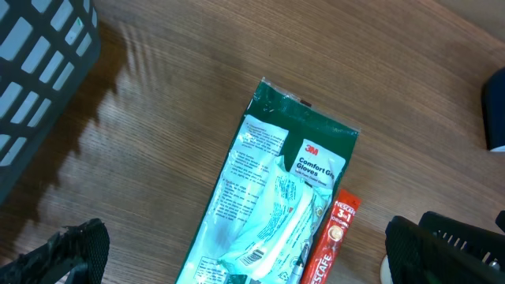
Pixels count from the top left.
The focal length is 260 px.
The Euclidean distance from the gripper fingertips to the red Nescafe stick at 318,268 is 229 millimeters.
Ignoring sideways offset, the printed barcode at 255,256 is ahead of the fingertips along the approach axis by 98 millimeters.
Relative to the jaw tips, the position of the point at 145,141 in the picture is higher.
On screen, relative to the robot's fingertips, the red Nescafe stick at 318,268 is lower.
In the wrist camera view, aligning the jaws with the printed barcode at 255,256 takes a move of 3 millimeters right and 130 millimeters down.
